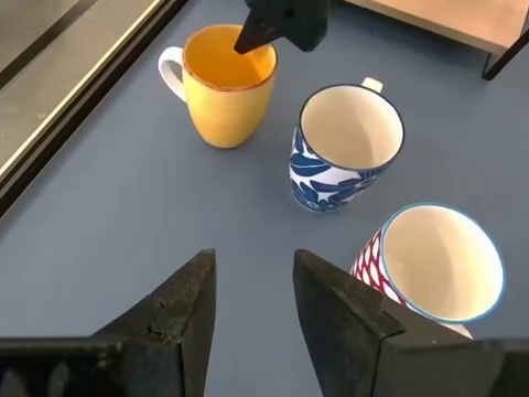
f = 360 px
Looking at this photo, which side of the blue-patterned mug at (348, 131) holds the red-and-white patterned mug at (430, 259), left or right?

Right

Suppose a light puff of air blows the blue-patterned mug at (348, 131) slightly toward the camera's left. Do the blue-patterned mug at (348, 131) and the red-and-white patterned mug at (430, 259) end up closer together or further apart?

Further apart

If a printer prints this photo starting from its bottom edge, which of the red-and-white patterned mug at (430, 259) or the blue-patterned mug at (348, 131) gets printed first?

The red-and-white patterned mug

